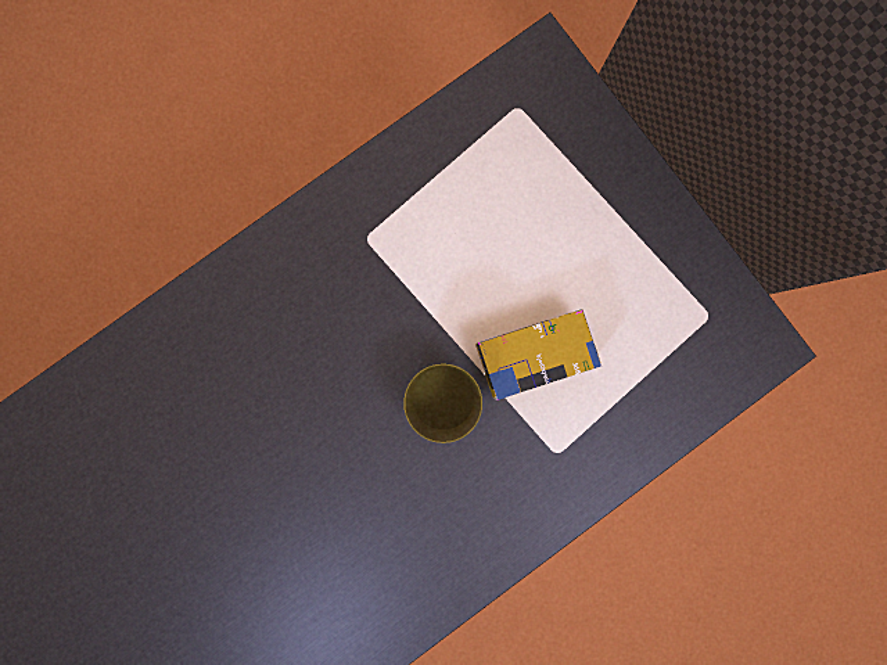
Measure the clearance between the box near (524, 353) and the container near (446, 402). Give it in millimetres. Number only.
16
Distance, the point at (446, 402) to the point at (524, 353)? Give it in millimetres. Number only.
113
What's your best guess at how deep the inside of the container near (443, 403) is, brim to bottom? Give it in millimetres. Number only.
80
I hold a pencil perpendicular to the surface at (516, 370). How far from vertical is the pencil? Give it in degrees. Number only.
0
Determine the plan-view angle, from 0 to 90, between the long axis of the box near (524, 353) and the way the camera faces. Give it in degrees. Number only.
70
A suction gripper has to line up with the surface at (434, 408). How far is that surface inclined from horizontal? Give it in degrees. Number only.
0
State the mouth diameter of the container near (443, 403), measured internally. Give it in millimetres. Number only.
80
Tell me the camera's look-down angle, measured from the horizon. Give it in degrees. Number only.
87
